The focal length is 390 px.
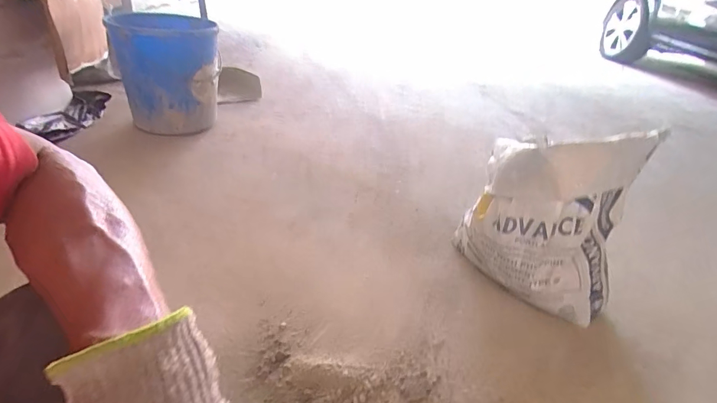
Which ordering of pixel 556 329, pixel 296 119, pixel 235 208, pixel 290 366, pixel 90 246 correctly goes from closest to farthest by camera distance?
pixel 90 246 < pixel 290 366 < pixel 556 329 < pixel 235 208 < pixel 296 119

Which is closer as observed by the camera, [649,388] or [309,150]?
[649,388]

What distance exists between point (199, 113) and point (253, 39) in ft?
4.894

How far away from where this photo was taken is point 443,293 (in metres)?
0.845

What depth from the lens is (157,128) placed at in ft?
4.415

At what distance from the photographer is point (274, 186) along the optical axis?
1.091 meters

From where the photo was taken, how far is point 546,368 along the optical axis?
0.694 m

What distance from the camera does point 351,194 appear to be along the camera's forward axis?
3.737 ft

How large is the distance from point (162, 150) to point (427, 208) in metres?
0.878

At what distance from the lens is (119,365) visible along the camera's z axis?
0.183 metres

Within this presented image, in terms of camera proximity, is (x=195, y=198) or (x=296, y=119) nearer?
(x=195, y=198)

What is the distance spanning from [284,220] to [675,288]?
37.39 inches

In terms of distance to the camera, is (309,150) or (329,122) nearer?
(309,150)

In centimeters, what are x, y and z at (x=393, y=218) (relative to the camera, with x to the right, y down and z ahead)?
(9.1, 4.5, 101.7)

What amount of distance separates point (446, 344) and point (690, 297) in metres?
0.625

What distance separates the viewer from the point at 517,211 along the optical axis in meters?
0.744

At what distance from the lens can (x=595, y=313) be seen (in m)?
0.812

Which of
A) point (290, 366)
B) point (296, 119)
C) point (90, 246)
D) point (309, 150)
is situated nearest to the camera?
point (90, 246)

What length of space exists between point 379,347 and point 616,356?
450mm

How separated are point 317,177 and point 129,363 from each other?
1.075 metres

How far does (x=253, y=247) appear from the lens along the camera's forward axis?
0.925 m

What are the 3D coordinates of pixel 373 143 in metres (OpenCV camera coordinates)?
(0.054, -0.208, 1.417)

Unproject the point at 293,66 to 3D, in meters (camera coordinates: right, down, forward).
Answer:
(-0.337, -0.704, 2.050)
